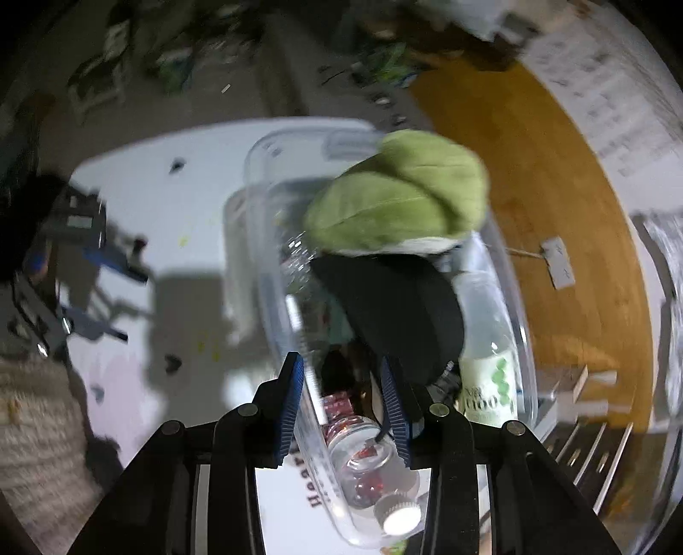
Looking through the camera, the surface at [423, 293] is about 0.225 metres away.
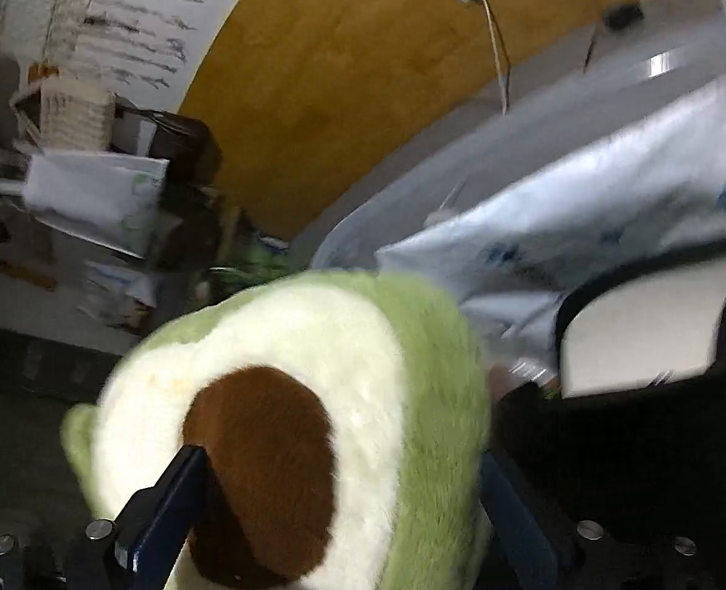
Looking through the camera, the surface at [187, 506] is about 0.084 metres away.
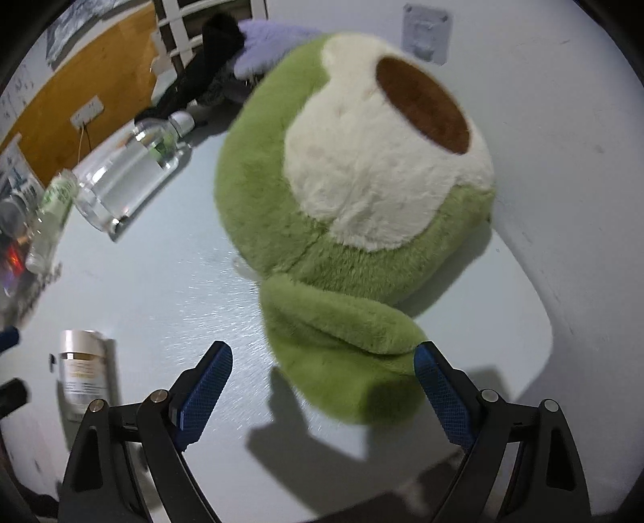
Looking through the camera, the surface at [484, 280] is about 0.161 metres away.
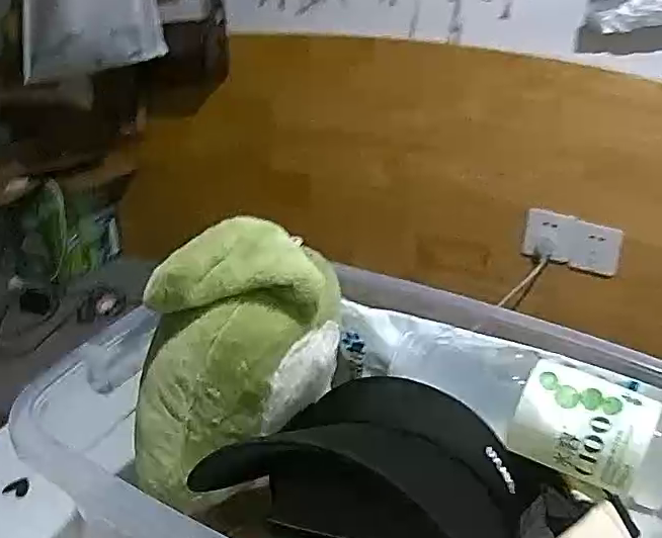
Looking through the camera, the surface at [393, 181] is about 1.146 metres away.
